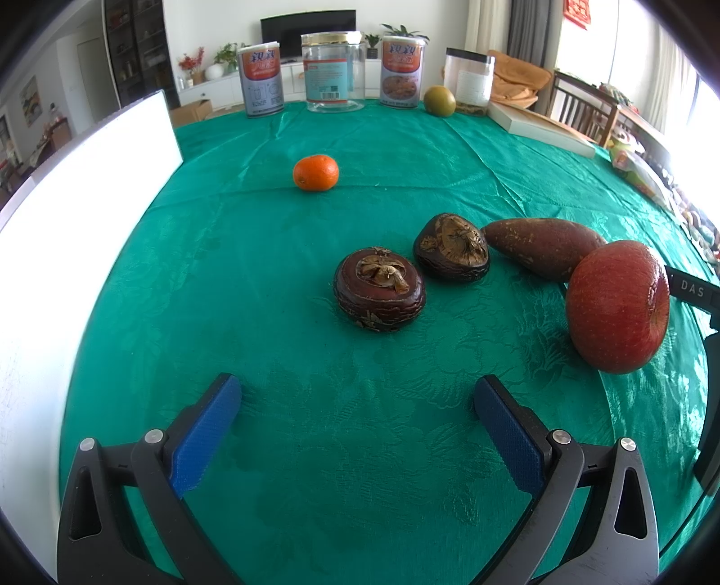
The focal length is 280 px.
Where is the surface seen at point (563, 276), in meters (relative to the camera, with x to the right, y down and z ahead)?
(0.123, -0.012, 0.132)

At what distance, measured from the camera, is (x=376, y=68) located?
1877mm

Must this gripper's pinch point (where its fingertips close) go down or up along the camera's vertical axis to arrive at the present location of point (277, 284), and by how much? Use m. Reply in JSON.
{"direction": "up", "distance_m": 0.042}

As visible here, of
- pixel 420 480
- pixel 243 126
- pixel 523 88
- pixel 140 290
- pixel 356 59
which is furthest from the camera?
pixel 523 88

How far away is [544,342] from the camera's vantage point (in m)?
0.123

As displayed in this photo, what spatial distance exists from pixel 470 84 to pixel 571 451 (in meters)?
0.482

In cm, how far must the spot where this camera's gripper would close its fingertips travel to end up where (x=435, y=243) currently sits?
7.5

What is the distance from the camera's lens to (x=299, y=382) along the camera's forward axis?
11.4 cm

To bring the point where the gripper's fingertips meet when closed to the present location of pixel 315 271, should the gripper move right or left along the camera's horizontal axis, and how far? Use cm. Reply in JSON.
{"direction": "left", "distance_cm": 2.2}

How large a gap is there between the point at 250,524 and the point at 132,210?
0.255 m

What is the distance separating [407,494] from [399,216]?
161 millimetres

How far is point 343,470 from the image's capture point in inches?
3.63

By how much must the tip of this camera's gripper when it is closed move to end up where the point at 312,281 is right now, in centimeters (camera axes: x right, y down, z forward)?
(-2.3, -4.3, 1.6)

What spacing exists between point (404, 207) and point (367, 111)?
253 millimetres

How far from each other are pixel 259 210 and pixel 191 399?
0.447 ft

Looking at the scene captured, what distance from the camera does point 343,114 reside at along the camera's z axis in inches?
12.80

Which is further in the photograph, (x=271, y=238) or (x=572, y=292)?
(x=271, y=238)

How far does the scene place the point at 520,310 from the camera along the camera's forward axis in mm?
135

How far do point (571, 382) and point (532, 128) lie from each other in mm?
406

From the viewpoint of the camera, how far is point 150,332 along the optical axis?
12.6 cm

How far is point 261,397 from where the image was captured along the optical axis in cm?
10.9

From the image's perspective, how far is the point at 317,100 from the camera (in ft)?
1.045

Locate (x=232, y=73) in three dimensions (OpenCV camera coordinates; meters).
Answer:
(-1.157, -2.096, 1.771)

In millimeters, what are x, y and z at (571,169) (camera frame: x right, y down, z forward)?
(301, -179, 270)

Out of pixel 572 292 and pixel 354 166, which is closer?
pixel 572 292

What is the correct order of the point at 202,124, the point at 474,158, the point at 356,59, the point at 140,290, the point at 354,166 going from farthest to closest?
the point at 202,124 > the point at 356,59 > the point at 474,158 > the point at 354,166 > the point at 140,290
